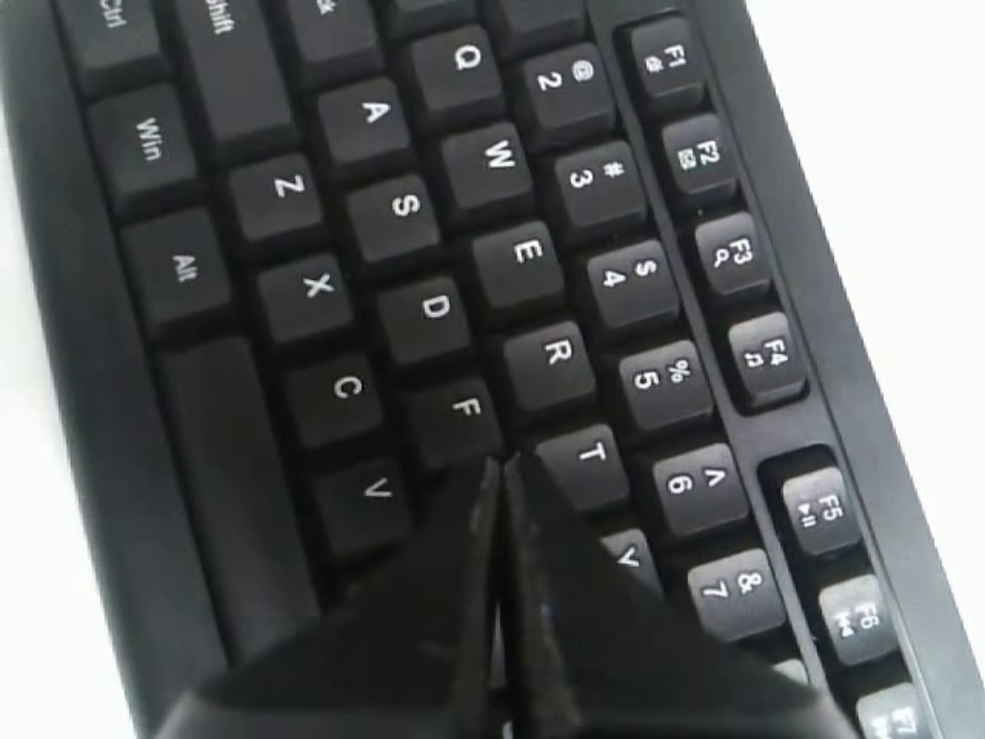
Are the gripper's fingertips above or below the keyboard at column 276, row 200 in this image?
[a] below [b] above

a

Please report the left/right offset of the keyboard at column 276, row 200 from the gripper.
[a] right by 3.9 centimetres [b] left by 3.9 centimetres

b

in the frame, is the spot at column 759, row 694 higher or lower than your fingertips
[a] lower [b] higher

a

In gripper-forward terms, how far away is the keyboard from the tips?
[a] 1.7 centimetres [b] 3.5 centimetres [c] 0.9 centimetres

b

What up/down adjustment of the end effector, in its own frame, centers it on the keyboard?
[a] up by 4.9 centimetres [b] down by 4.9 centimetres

a

